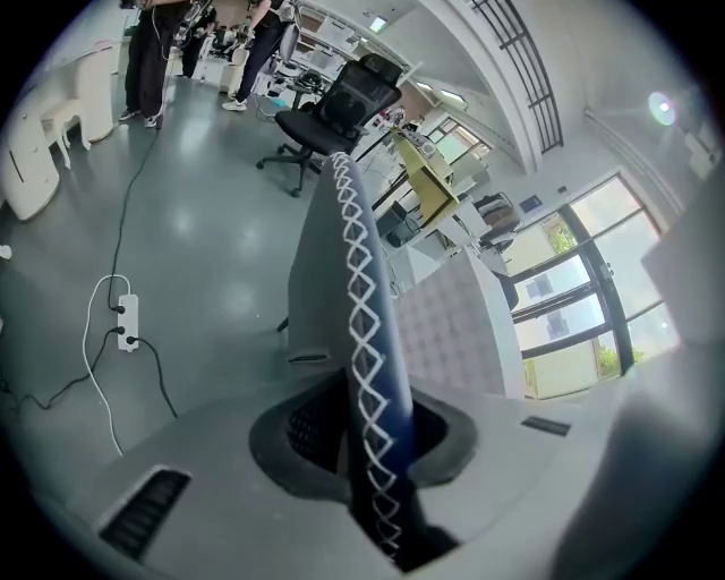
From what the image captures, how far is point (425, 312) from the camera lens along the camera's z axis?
65.0cm

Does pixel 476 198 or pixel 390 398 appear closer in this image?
pixel 390 398

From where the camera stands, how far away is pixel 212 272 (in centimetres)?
67.0

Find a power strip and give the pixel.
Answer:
[126, 321]

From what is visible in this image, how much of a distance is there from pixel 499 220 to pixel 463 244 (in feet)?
9.78

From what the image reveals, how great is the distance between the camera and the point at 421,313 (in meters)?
0.66

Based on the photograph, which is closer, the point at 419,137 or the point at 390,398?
the point at 390,398

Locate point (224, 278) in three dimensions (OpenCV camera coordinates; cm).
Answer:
(-66.3, -5.8, 70.1)

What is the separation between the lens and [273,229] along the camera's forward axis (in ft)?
3.17

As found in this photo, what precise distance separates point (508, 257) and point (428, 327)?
390.3cm

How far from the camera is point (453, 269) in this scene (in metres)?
0.58

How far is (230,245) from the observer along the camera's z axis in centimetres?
77.0

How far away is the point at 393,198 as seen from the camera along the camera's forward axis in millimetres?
2369

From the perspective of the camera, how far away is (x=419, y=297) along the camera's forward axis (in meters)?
0.68

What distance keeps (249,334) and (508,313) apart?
4.406 feet

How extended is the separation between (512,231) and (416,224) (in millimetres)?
2644

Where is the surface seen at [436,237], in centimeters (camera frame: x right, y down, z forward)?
(135.5, -95.7, 287.8)

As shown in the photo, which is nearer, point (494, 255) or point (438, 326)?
point (438, 326)
